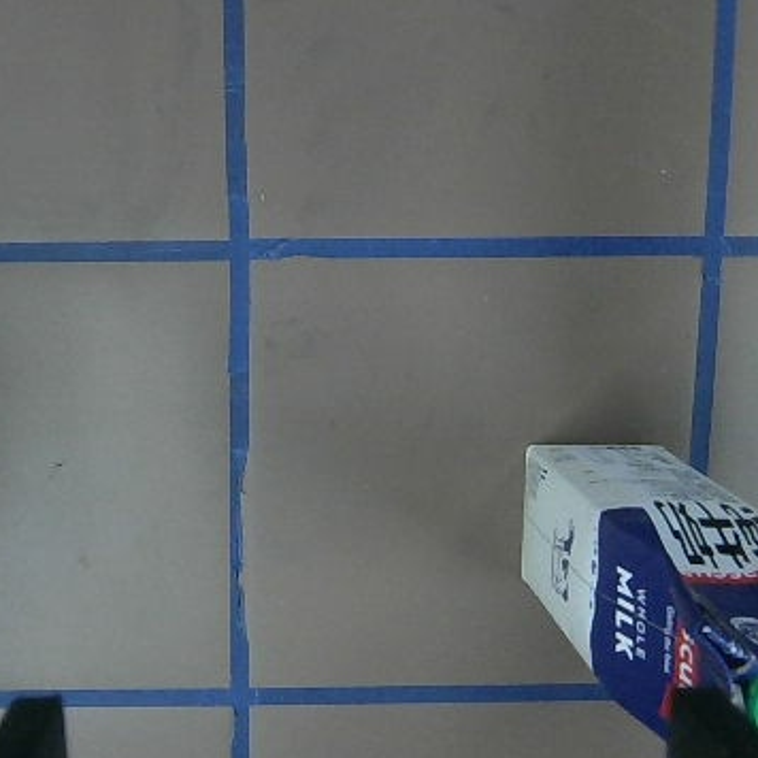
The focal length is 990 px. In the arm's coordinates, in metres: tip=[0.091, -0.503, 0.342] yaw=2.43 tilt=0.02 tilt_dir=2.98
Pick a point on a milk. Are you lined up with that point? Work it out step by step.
Milk: at (680, 601)
Spot straight below the gripper: (303, 400)
Gap right in the picture ≈ 0.126 m
Gap up in the picture ≈ -0.051 m
Picture right, in the arm's axes = (cos(yaw), sin(yaw)) = (cos(2.43), sin(2.43)) = (-0.757, 0.653)
Picture up, in the arm's axes = (-sin(yaw), cos(yaw)) = (-0.653, -0.757)
Move = gap right × picture right + gap up × picture up = 0.126 × (-0.757, 0.653) + (-0.051) × (-0.653, -0.757) = (-0.062, 0.121) m
Goal = tip + move = (0.091, -0.503) + (-0.062, 0.121) = (0.029, -0.382) m
Distance to move = √((-0.062)² + 0.121²) = 0.136 m
Lined up (within 0.02 m)? 0.136 ≥ 0.02, so no
